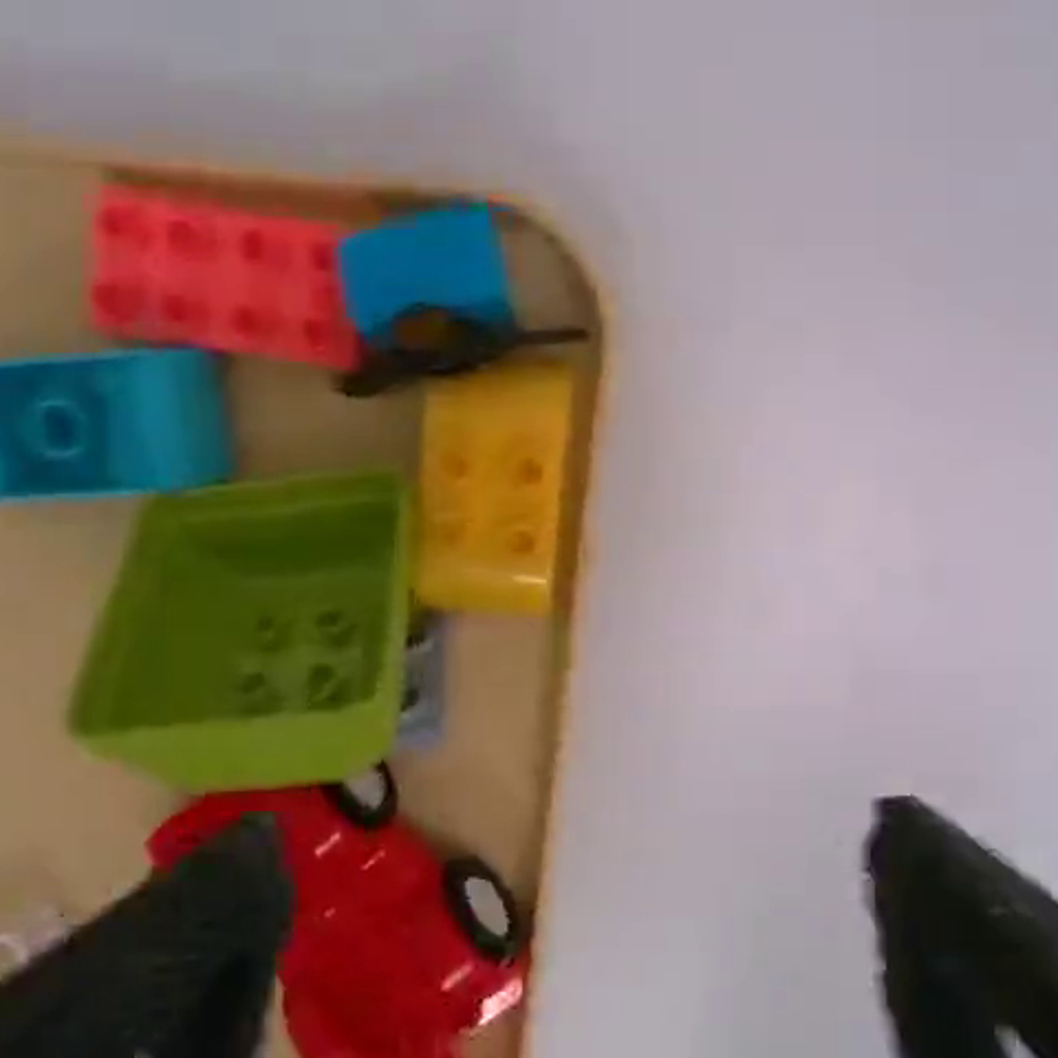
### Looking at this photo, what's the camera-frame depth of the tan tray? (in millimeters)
About 218 mm.

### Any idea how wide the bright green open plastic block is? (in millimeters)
roughly 64 mm

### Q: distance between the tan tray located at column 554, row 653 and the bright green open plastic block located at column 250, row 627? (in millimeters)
roughly 73 mm

